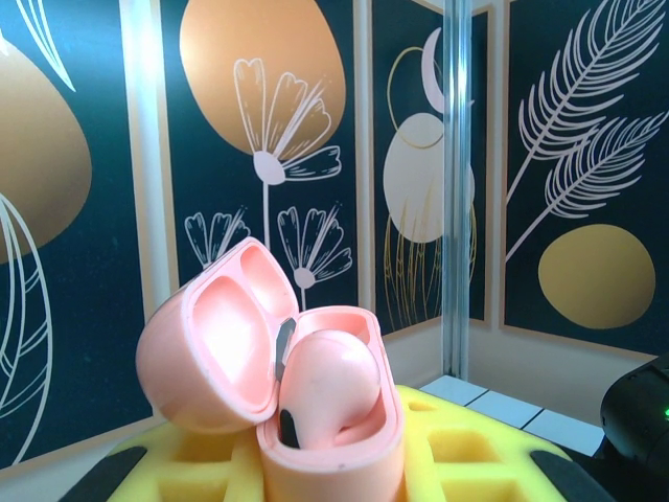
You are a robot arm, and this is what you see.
The walls located at (94, 261) from the open case located at (272, 366), distance?
Answer: About 440 millimetres.
I want to know how far the open case located at (272, 366) is from the camera.
Answer: About 72 millimetres.
Point (287, 153) or the walls located at (94, 261): which one is farther away from the camera?
Answer: Point (287, 153).
Does the camera see point (122, 320) at a greater distance than point (377, 167)? Return a boolean.
Answer: False
